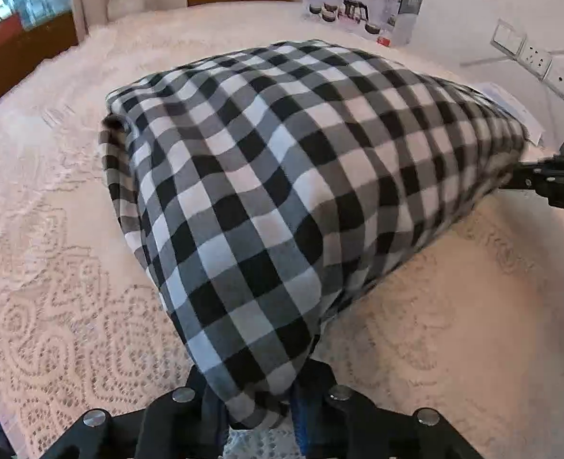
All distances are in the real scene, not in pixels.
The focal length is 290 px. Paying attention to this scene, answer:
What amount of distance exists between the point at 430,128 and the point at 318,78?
0.052 metres

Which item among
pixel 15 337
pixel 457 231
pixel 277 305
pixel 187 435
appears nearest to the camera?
pixel 187 435

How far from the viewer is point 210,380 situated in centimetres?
7.5

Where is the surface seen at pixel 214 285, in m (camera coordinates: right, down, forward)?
(-0.020, 0.016, 0.082)

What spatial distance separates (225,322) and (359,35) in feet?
1.914

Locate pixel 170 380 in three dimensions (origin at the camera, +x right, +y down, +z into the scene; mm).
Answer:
(-49, 66, 112)

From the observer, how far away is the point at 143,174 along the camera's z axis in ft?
0.376

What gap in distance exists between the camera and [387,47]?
44.1cm

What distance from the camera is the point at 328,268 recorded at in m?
0.086

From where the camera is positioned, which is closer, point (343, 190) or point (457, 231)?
point (343, 190)

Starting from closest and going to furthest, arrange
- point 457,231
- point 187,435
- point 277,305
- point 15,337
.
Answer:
point 187,435
point 277,305
point 15,337
point 457,231

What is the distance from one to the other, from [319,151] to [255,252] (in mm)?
36

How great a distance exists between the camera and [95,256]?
146 millimetres

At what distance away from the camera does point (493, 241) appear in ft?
0.601

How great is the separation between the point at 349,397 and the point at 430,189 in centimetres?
8.9

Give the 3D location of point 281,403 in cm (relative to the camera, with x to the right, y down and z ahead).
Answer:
(0.1, 5.5, 8.3)

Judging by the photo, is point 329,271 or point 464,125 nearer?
point 329,271

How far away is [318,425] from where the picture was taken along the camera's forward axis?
63 millimetres

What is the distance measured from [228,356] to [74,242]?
0.140 m

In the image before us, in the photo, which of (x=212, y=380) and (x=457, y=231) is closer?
(x=212, y=380)

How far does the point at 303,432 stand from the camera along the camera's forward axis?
63 millimetres

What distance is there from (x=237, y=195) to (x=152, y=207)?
0.039 metres

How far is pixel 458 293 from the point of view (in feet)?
0.509
